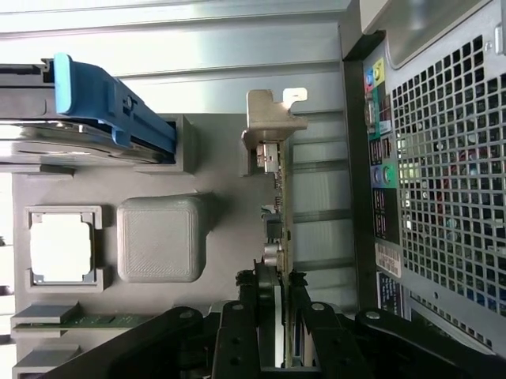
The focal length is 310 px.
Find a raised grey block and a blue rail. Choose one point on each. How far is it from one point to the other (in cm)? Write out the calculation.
Raised grey block: pixel (163, 237), depth ≈ 10.4 cm
Blue rail: pixel (111, 103), depth ≈ 9.7 cm
Difference across the image ≈ 4.5 cm
Depth difference = 10.4 − 9.7 = 0.7 cm
Straight-line distance = √(difference across the image² + depth difference²) = √(4.5² + 0.7²) = 4.6 cm
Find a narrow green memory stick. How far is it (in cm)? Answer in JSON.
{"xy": [87, 320], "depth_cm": 22.9}
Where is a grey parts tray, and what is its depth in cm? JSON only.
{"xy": [228, 237], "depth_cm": 24.5}
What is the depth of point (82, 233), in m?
0.227
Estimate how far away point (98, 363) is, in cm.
7.6
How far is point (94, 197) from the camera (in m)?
0.241
